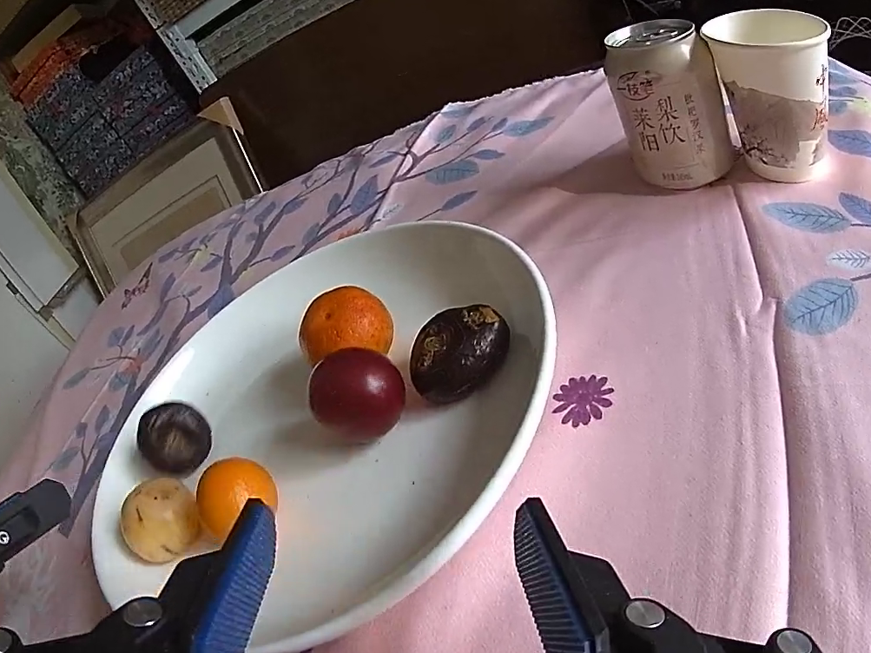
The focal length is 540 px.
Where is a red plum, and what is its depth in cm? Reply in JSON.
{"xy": [357, 390], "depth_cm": 21.5}
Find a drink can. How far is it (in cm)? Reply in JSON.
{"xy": [663, 105], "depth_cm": 22.7}
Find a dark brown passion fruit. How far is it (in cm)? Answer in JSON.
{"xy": [173, 435], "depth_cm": 25.9}
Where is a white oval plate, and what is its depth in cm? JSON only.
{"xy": [464, 478], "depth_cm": 19.6}
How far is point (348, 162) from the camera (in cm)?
52.1
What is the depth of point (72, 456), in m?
0.393
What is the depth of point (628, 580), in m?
0.148
